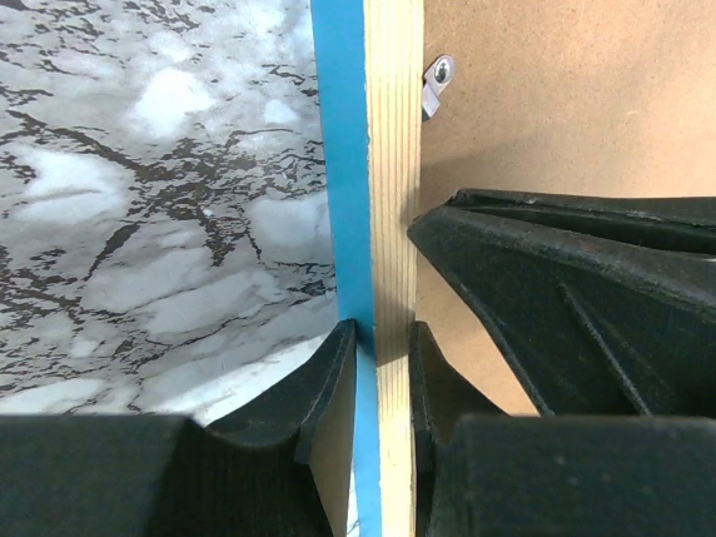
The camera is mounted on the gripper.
Do I correct left or right to get aligned with the brown backing board at (x=610, y=79)?
Right.
What forward advance puts the fingertips level with the brown backing board at (x=610, y=79) in cm? A rough figure will do.
Roughly 7cm.
